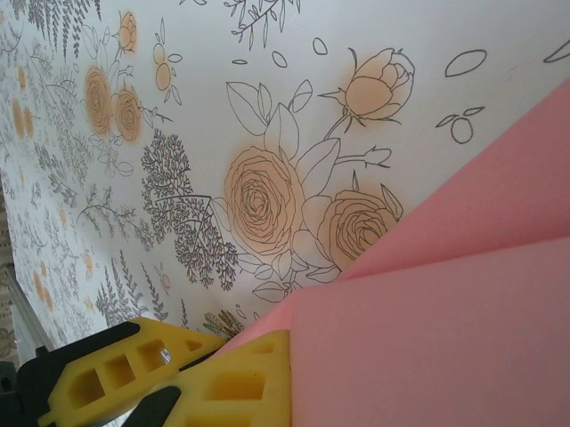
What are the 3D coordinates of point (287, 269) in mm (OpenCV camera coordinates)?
(0, 19, 121)

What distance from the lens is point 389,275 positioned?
0.066 m

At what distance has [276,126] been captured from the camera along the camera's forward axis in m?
0.113

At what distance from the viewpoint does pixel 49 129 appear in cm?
28.5

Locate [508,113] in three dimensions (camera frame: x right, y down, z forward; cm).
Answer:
(4.5, -2.0, 7.0)

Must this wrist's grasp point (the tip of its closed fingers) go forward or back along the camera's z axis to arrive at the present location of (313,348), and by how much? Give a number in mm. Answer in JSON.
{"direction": "back", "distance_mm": 24}

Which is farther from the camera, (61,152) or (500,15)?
(61,152)

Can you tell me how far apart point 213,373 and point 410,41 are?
0.276 ft

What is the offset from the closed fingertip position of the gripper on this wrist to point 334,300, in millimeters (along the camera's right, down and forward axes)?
(9, -17, -20)

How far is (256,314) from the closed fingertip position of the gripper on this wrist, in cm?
4.6

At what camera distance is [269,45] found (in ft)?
0.357

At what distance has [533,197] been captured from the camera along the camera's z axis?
5.5 cm

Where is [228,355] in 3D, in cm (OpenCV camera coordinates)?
(-1.3, 3.0, 7.4)

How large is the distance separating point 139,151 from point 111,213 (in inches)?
2.46

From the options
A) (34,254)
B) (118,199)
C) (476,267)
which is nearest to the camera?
(476,267)

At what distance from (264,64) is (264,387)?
9.3 cm

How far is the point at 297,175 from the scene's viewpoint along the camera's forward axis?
0.110m

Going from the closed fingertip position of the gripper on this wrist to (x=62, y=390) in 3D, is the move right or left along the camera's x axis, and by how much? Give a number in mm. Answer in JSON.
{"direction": "left", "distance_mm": 76}

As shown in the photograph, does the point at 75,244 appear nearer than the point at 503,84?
No

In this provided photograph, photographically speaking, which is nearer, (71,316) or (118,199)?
(118,199)

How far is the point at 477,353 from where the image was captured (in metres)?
0.048

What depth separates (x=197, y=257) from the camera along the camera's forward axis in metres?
0.159

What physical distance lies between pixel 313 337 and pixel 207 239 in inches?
3.54

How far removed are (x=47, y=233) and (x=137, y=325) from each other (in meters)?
0.283

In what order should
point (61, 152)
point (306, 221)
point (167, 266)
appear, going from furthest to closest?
point (61, 152) > point (167, 266) > point (306, 221)

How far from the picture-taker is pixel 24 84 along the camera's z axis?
0.313 metres
